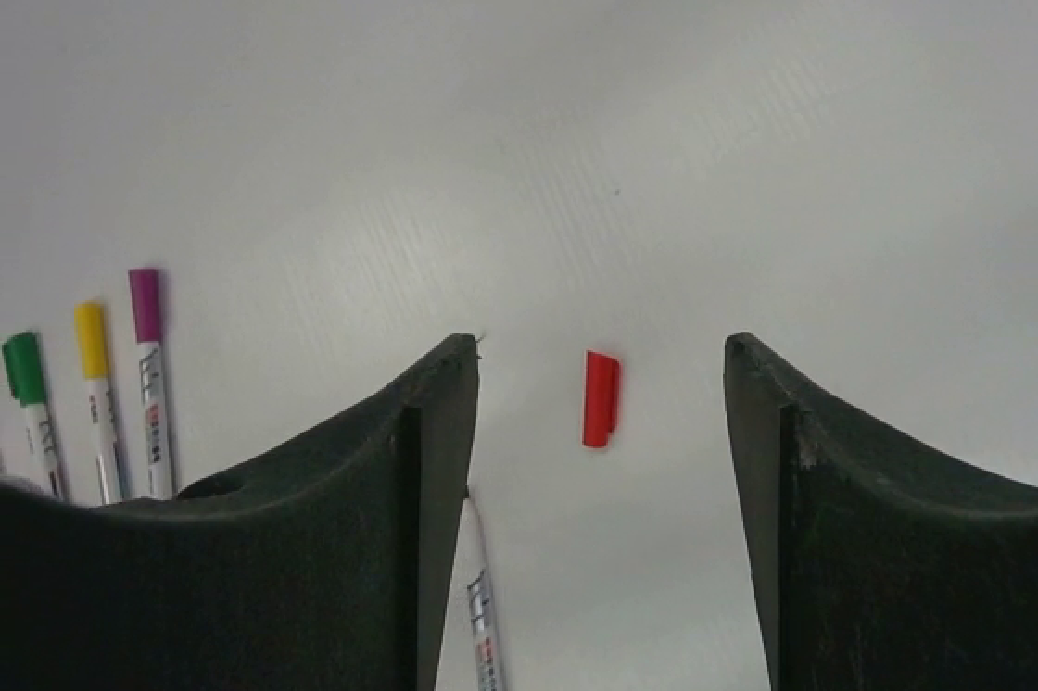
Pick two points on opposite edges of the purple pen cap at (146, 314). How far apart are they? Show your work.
Physical span ≈ 3.9 cm
Edge pixels: (143, 269), (148, 341)
Span in pixels = sqrt((148 - 143)^2 + (341 - 269)^2) = 72 px
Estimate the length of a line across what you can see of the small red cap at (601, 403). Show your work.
Physical span ≈ 4.0 cm
Edge pixels: (599, 447), (604, 355)
Span in pixels = sqrt((604 - 599)^2 + (447 - 355)^2) = 92 px
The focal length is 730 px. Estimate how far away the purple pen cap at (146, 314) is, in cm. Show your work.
Depth = focal length * physical span / span in pixels = 730 * 3.9 / 72 = 39.5 cm
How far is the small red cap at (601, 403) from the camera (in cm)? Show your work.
Depth = focal length * physical span / span in pixels = 730 * 4.0 / 92 = 31.7 cm
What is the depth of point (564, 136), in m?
0.34
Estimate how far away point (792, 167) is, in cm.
31.3
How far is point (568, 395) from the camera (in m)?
0.33
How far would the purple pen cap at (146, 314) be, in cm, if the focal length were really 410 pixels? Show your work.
Depth = focal length * physical span / span in pixels = 410 * 3.9 / 72 = 22.2 cm
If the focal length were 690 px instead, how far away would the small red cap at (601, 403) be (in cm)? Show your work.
Depth = focal length * physical span / span in pixels = 690 * 4.0 / 92 = 30.0 cm
